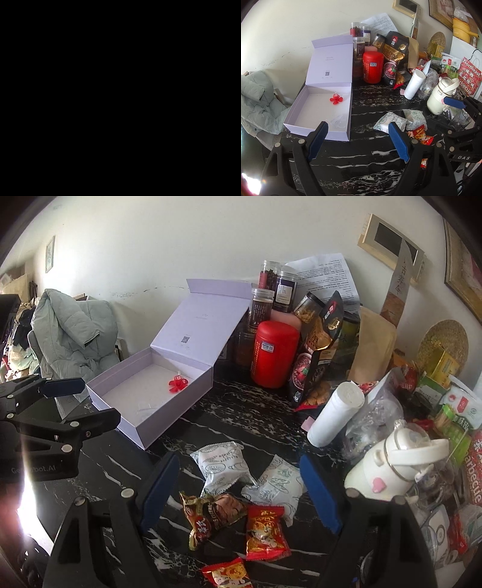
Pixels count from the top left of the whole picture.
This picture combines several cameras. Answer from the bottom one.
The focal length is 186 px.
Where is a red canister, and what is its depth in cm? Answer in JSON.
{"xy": [275, 353], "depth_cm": 40.2}
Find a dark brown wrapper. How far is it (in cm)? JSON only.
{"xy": [211, 513], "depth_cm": 18.4}
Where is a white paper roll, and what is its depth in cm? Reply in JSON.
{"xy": [334, 413], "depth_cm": 27.4}
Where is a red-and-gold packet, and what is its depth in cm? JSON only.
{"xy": [265, 534], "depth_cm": 18.8}
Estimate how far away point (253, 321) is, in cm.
44.2
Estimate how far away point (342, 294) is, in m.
0.402
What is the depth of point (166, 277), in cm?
58.4
